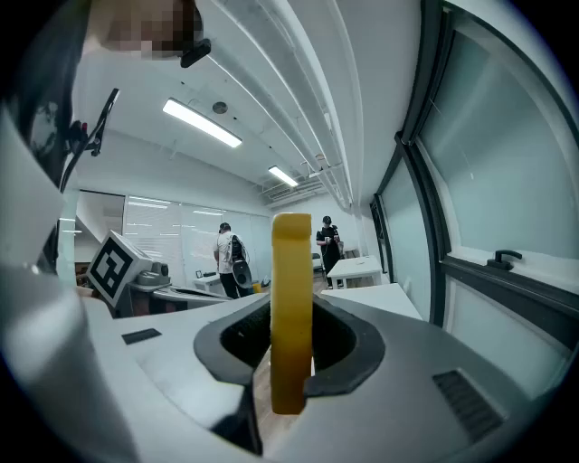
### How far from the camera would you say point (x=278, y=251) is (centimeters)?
It's 8.4 cm away.

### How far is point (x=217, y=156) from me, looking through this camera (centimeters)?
282.6 cm, roughly.

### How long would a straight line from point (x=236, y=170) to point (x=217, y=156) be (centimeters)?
That's roughly 75.4 cm.

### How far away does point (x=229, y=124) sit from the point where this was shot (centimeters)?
Close to 201.1 cm.

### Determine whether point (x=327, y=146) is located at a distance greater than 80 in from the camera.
Nope.

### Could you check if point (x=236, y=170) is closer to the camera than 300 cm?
Nope.

